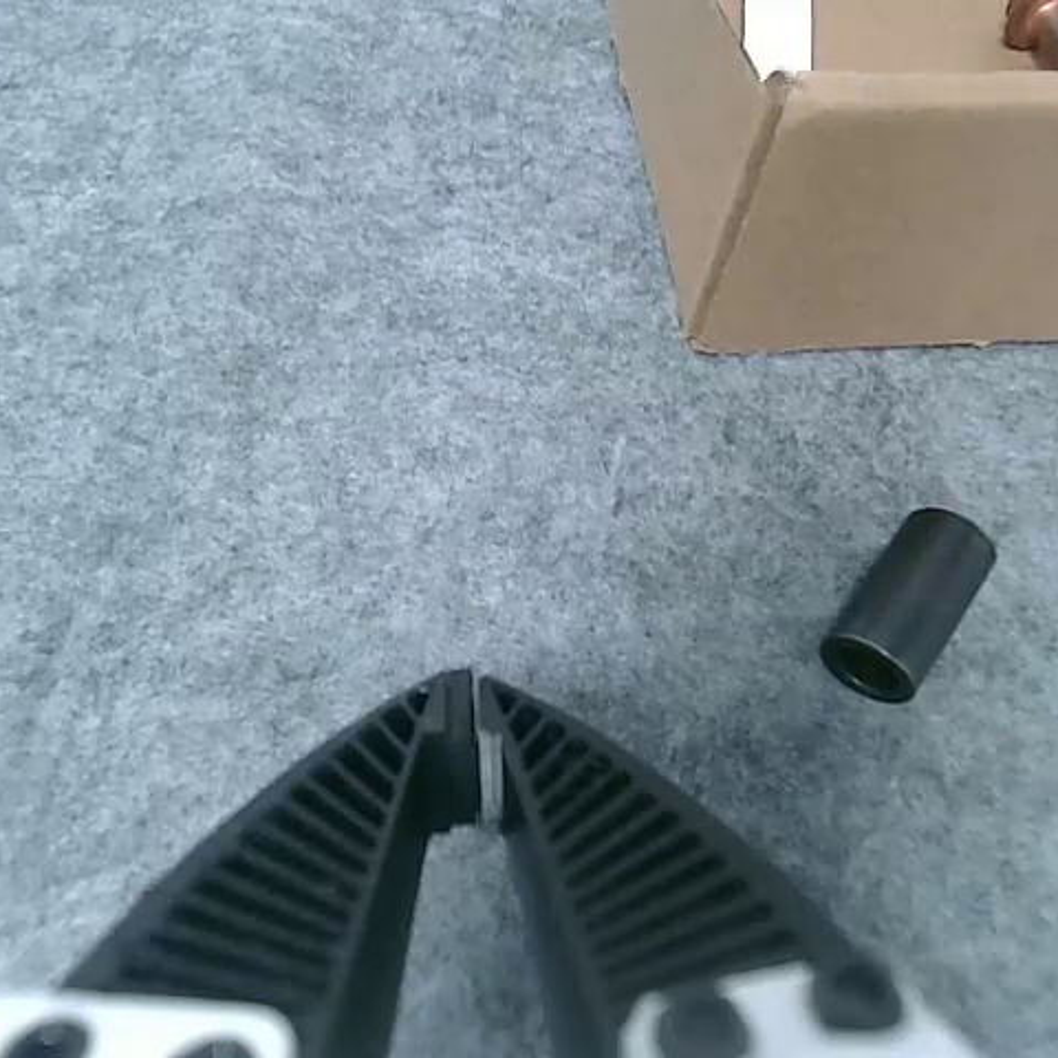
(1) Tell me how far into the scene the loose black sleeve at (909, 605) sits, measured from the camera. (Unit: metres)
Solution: Somewhere near 0.176 m.
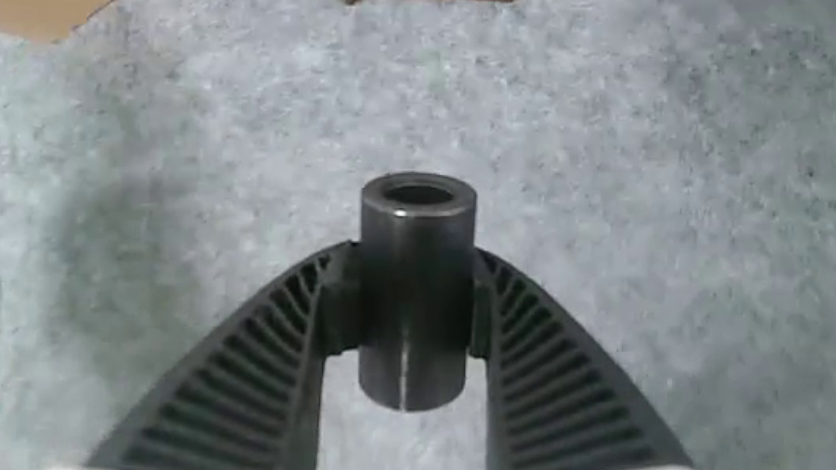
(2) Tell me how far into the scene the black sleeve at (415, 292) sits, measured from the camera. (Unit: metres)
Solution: Somewhere near 0.111 m.
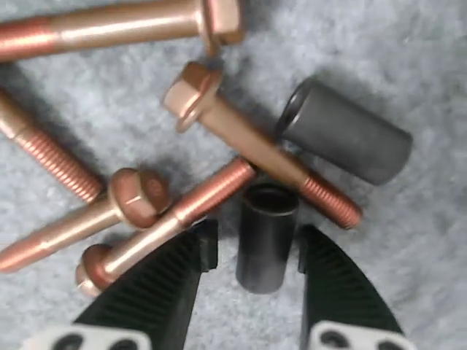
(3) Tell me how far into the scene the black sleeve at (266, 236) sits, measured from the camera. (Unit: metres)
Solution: Somewhere near 0.101 m.
